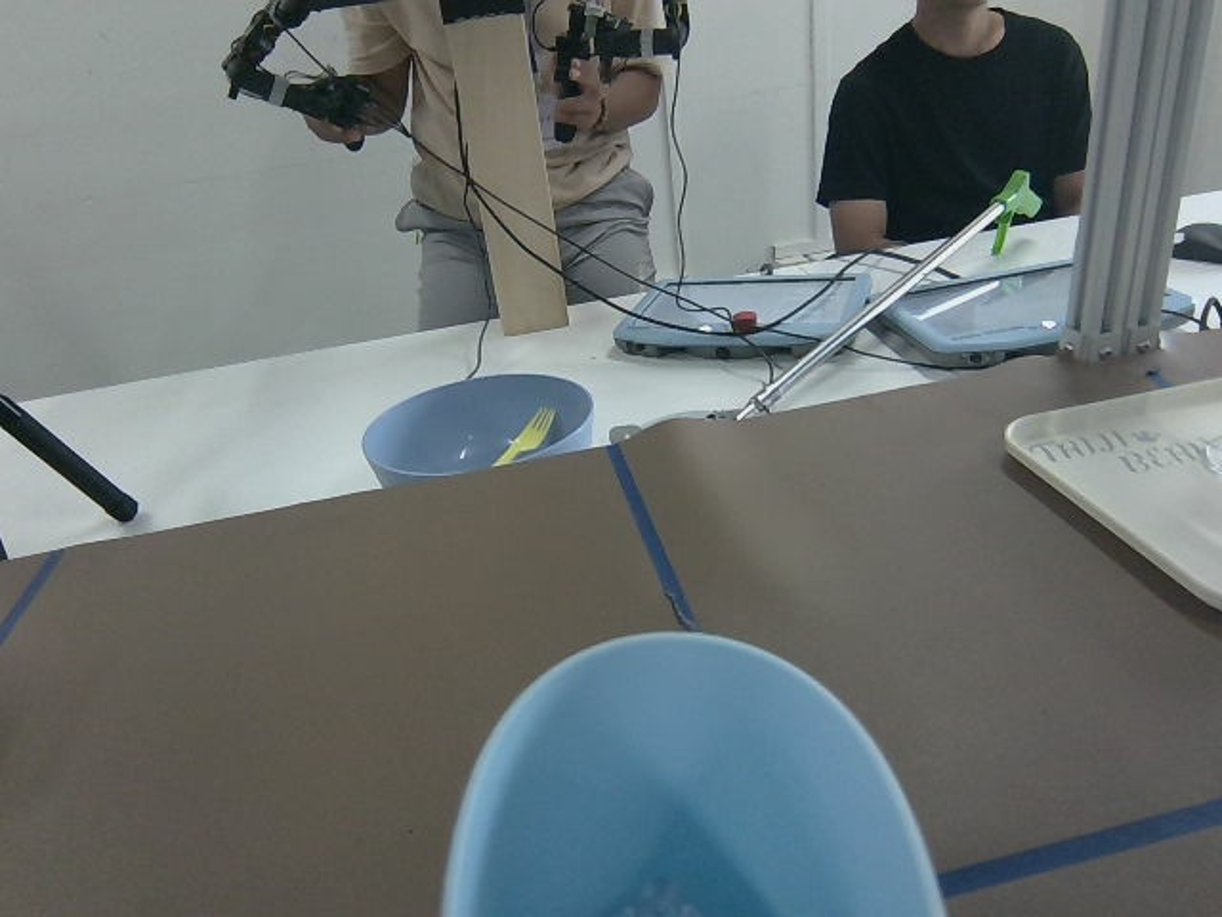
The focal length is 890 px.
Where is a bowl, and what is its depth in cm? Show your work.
Location: (451, 428)
Edge pixels: (364, 445), (591, 402)
Size in pixels = √((591 − 364)² + (445 − 402)²) = 231 px
Actual size ≈ 19.5 cm
Depth = focal length × actual size ÷ size in pixels = 890 × 19.5 ÷ 231 = 75.1 cm
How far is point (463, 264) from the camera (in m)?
1.467
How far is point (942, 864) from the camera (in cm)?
32.8
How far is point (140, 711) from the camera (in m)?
0.460
